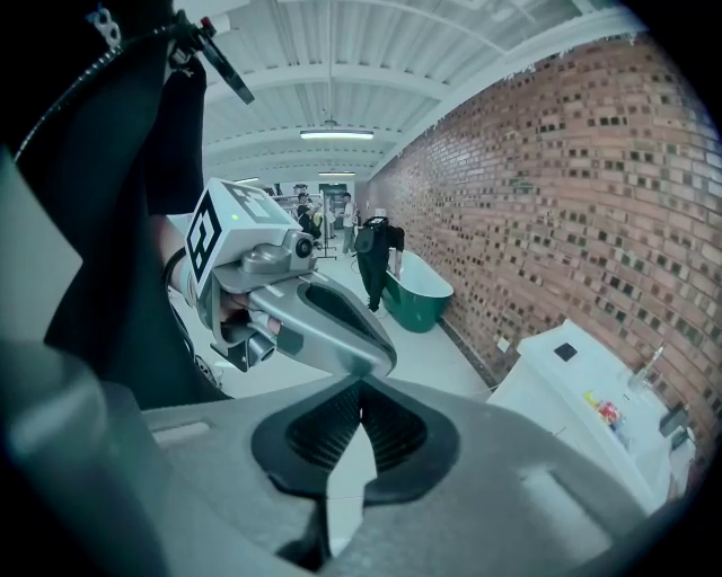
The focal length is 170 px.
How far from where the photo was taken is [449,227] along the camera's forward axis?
1652 millimetres

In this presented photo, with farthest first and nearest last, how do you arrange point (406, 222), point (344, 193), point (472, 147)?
point (344, 193), point (406, 222), point (472, 147)

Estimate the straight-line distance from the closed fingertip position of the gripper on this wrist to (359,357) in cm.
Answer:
1.1

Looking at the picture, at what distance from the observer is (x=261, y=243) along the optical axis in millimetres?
130

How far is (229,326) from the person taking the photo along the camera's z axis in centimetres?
12.5

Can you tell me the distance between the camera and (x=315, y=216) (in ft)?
15.81

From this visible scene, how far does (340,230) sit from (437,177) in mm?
4135

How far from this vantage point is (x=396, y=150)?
2793 mm

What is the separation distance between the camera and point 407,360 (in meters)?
1.45

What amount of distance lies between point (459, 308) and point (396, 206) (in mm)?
2390

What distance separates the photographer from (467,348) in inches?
55.99

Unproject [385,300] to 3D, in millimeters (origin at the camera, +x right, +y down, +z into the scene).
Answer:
(299, 113, 2116)

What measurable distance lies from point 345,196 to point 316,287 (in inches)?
229.08

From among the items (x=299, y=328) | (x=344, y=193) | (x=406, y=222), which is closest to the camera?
(x=299, y=328)

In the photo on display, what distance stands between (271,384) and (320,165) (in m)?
5.39

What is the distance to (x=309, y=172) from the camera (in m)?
4.58

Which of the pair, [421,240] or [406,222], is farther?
[406,222]

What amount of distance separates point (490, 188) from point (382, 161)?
11.859ft

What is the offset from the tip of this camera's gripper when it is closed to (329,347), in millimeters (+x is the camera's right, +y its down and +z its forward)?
(-14, -16, 1)

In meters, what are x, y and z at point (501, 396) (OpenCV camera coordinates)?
(0.663, 0.497, 0.598)

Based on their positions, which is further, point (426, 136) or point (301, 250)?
point (426, 136)

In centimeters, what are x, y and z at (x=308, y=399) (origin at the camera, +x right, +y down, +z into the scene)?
(-2.6, 5.4, 7.5)

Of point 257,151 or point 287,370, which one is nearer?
point 287,370

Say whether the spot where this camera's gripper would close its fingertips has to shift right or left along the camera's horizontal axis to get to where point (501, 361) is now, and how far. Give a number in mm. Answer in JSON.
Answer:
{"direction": "right", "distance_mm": 1081}

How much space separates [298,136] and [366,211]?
3.14 m

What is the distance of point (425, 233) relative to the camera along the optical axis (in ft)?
7.08

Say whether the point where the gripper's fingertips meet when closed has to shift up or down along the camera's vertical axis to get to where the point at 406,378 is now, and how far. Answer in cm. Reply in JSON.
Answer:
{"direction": "down", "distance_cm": 65.1}
